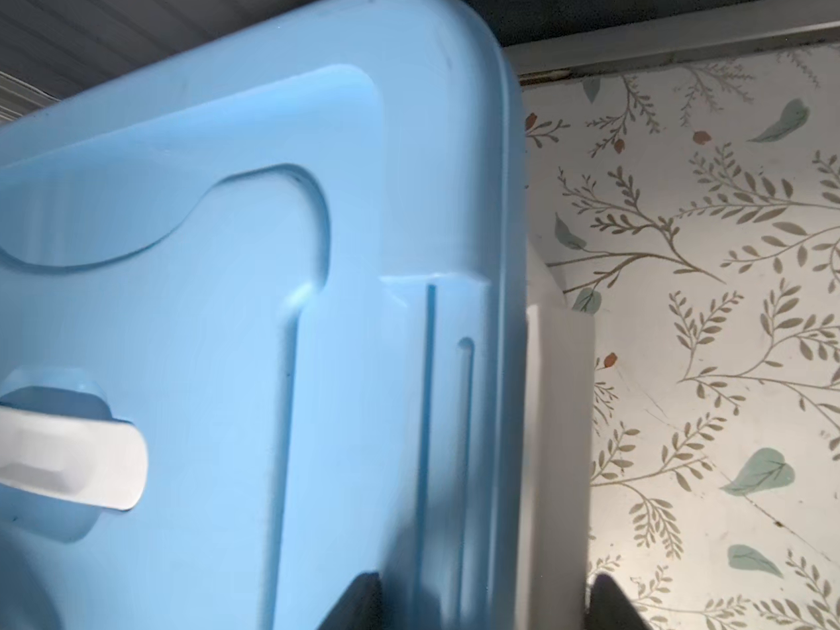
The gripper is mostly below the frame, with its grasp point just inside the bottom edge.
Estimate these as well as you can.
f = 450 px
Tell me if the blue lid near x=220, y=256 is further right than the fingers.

no

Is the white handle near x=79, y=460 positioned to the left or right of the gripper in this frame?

left

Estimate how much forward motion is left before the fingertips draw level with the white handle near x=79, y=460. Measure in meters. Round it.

0.05

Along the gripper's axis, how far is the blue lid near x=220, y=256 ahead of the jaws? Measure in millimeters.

59

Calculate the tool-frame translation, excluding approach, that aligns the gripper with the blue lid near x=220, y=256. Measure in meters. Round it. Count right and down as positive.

[-0.07, -0.05]

